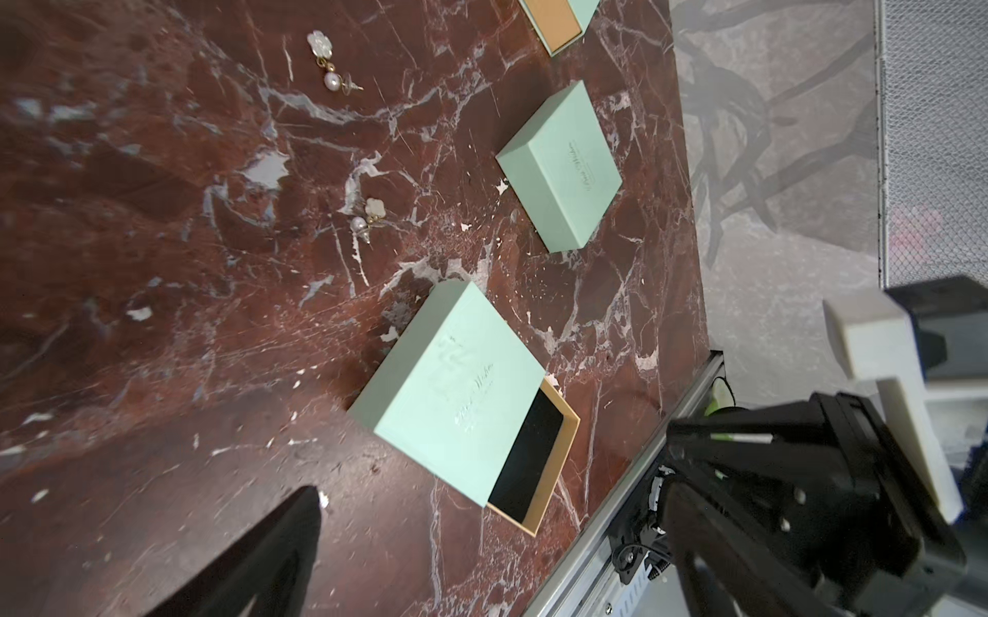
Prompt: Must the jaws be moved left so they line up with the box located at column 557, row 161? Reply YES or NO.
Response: NO

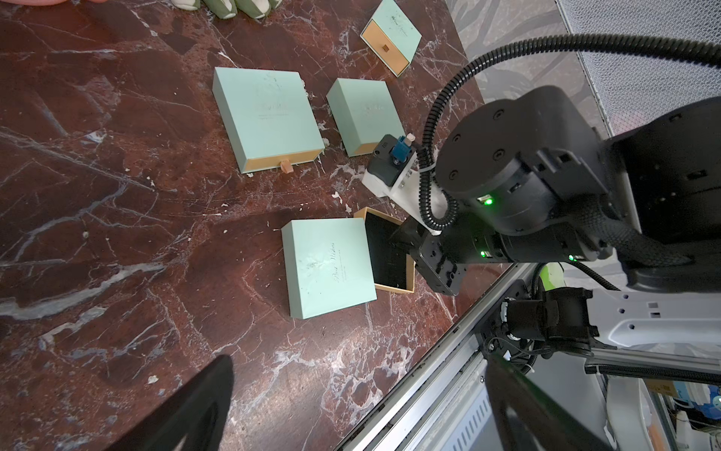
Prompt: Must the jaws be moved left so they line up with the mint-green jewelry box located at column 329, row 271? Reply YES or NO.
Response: YES

